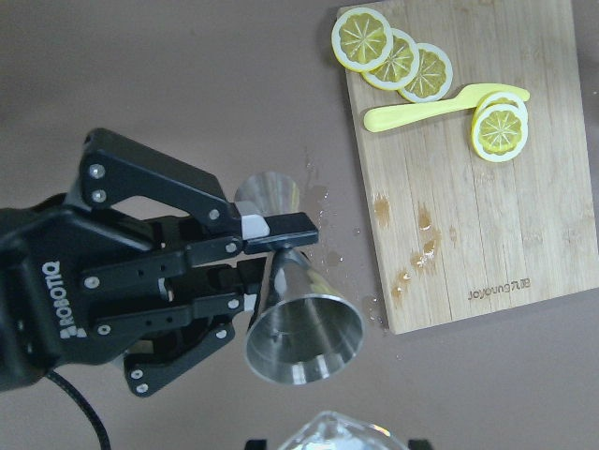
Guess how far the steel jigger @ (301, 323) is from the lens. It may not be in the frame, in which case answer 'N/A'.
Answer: Roughly 19.1 centimeters.
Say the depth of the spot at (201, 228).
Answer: Around 19.3 centimeters.
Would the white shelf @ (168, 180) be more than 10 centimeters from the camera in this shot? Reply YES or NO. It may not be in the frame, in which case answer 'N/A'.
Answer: N/A
